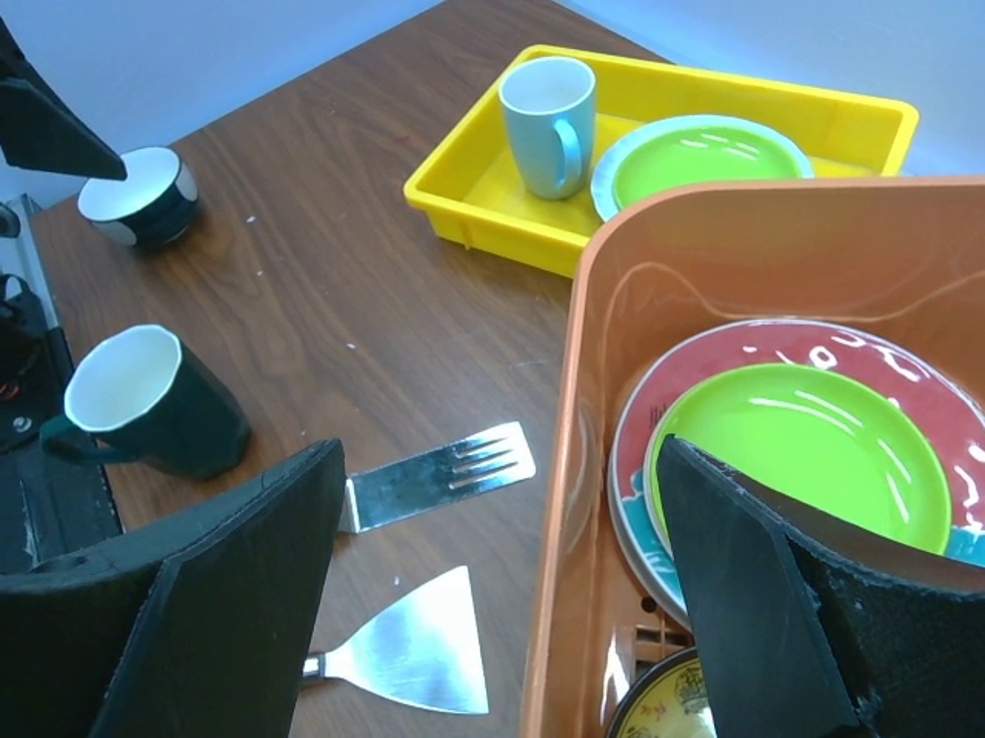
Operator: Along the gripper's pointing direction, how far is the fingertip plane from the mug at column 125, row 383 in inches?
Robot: Approx. 7.6 inches.
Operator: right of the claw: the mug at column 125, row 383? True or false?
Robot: False.
